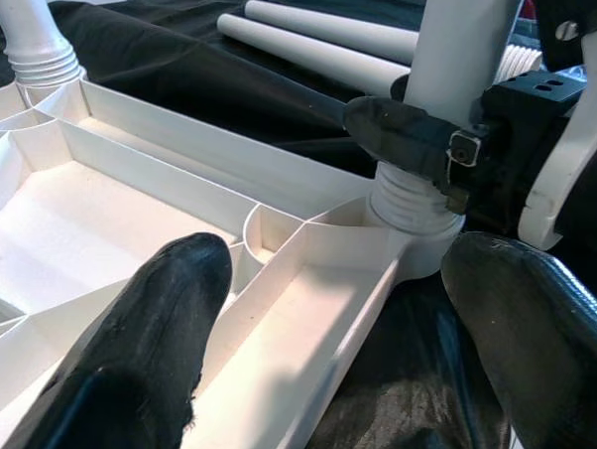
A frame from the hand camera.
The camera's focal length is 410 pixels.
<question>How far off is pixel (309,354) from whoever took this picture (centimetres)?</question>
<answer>It's roughly 18.3 cm from the lens.</answer>
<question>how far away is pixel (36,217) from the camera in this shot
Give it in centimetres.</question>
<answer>I'd estimate 24.9 cm.</answer>
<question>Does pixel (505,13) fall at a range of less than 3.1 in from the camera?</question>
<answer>No</answer>
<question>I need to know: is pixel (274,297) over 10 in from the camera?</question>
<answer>No</answer>
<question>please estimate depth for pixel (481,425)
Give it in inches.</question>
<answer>About 6.5 in from the camera.</answer>
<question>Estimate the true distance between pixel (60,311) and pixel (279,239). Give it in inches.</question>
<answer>About 4.2 in.</answer>
